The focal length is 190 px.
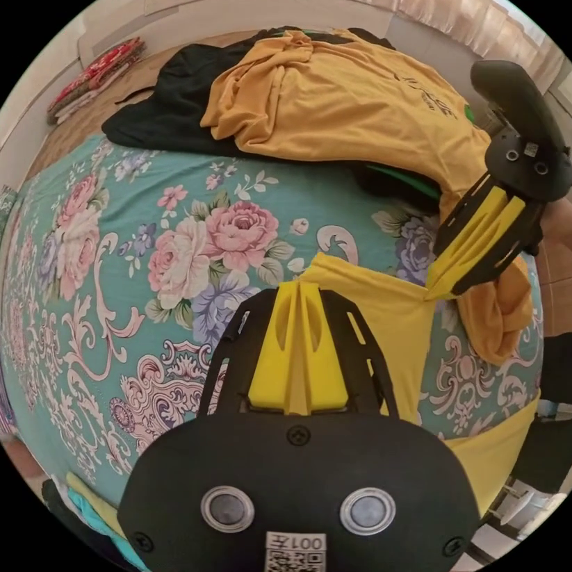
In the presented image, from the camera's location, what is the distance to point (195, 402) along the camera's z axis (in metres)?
0.193

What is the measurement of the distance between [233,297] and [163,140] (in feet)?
1.047

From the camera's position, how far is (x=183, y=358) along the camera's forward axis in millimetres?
202

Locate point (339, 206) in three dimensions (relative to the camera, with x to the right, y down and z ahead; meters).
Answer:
(0.068, -0.104, 0.234)

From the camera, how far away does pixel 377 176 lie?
0.698ft

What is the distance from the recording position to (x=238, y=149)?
24.6cm

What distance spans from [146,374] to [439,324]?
1.267 ft

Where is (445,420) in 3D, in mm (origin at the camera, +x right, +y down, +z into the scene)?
(222, 195, 176)

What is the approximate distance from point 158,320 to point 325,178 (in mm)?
283

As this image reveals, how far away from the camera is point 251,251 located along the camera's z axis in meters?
0.223

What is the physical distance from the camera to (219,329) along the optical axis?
0.208 metres

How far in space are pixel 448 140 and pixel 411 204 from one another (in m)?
0.118

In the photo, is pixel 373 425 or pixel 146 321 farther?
pixel 146 321

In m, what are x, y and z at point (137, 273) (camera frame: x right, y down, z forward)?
(-0.198, -0.016, 0.220)

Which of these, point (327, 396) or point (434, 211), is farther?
point (434, 211)

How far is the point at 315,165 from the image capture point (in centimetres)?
24.7

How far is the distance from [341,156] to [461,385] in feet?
1.160

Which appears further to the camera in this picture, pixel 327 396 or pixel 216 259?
pixel 216 259

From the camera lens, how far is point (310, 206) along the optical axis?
234mm

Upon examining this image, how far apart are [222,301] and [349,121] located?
0.274 metres

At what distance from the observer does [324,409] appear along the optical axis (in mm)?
60
